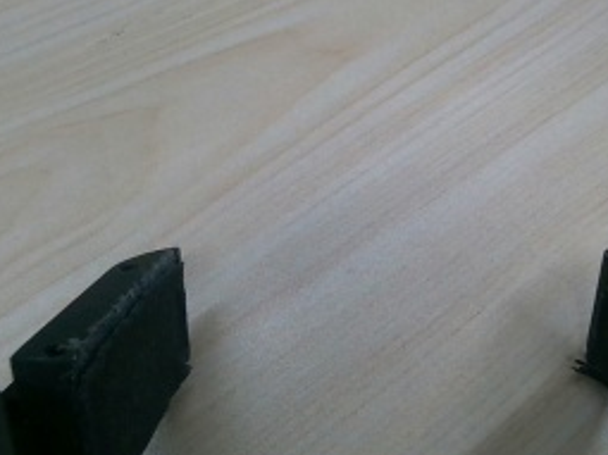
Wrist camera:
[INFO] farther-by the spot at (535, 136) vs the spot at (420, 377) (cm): 2.7
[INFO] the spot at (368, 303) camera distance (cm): 10.9
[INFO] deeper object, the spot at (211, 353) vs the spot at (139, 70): spot at (139, 70)
